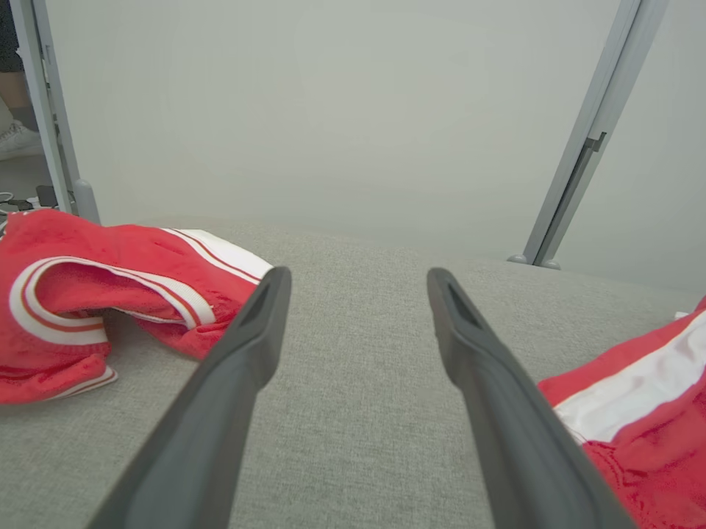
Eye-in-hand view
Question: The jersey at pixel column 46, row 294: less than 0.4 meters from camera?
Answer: Yes

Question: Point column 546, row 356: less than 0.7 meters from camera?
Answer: Yes

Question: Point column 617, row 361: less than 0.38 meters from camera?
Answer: Yes

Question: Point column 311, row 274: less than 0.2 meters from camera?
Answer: No

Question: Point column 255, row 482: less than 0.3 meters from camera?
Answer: Yes

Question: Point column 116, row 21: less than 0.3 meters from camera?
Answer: No

